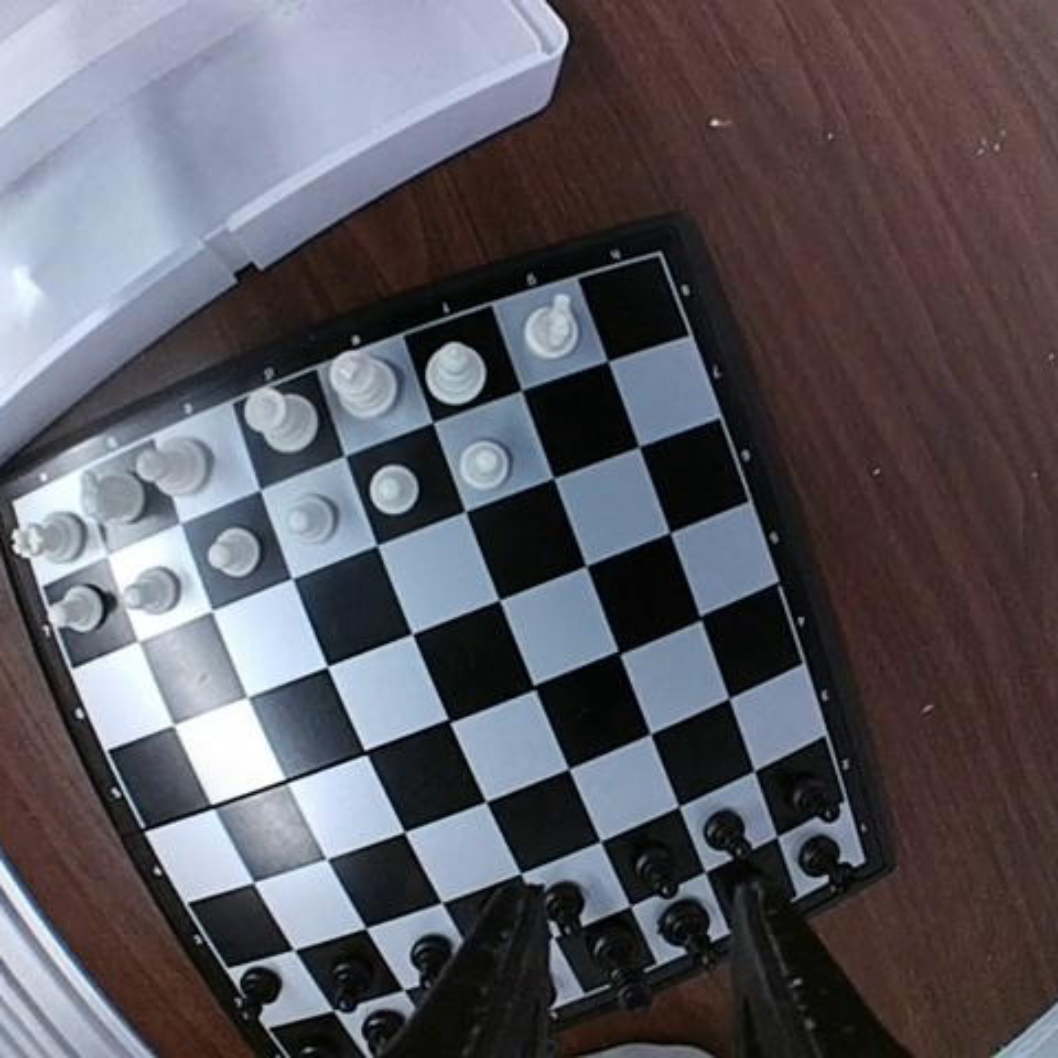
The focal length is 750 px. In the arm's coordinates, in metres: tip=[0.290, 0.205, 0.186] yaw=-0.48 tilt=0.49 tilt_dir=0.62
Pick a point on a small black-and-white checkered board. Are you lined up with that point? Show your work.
Small black-and-white checkered board: pixel (452, 699)
Spot straight below the gripper: (528, 694)
Error right in the picture ≈ -0.025 m
Error up in the picture ≈ -0.001 m
Picture right, in the arm's axes = (cos(yaw), sin(yaw)) = (cos(-0.48), sin(-0.48)) = (0.887, -0.462)
Picture up, in the arm's axes = (-sin(yaw), cos(yaw)) = (0.462, 0.887)
Move = error right · picture right + error up · picture up = -0.025 · (0.887, -0.462) + (-0.001) · (0.462, 0.887) = (-0.023, 0.011) m
Goal = tip + move = (0.290, 0.205) + (-0.023, 0.011) = (0.267, 0.216) m
Distance to move = √((-0.023)² + 0.011²) = 0.025 m
Lined up (within 0.02 m)? 0.025 ≥ 0.02, so no
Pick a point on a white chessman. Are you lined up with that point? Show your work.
White chessman: pixel (552, 329)
Spot straight below the gripper: (528, 694)
Error right in the picture ≈ 0.007 m
Error up in the picture ≈ 0.117 m
Picture right, in the arm's axes = (cos(yaw), sin(yaw)) = (cos(-0.48), sin(-0.48)) = (0.887, -0.462)
Picture up, in the arm's axes = (-sin(yaw), cos(yaw)) = (0.462, 0.887)
Move = error right · picture right + error up · picture up = 0.007 · (0.887, -0.462) + 0.117 · (0.462, 0.887) = (0.060, 0.101) m
Goal = tip + move = (0.290, 0.205) + (0.060, 0.101) = (0.350, 0.306) m
Distance to move = √(0.060² + 0.101²) = 0.117 m
Lined up (within 0.02 m)? 0.117 ≥ 0.02, so no
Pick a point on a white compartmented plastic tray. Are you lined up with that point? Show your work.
White compartmented plastic tray: pixel (179, 142)
Spot straight below the gripper: (528, 694)
Error right in the picture ≈ -0.138 m
Error up in the picture ≈ 0.208 m
Picture right, in the arm's axes = (cos(yaw), sin(yaw)) = (cos(-0.48), sin(-0.48)) = (0.887, -0.462)
Picture up, in the arm's axes = (-sin(yaw), cos(yaw)) = (0.462, 0.887)
Move = error right · picture right + error up · picture up = -0.138 · (0.887, -0.462) + 0.208 · (0.462, 0.887) = (-0.026, 0.248) m
Goal = tip + move = (0.290, 0.205) + (-0.026, 0.248) = (0.264, 0.453) m
Distance to move = √((-0.026)² + 0.248²) = 0.249 m
Lined up (within 0.02 m)? 0.249 ≥ 0.02, so no
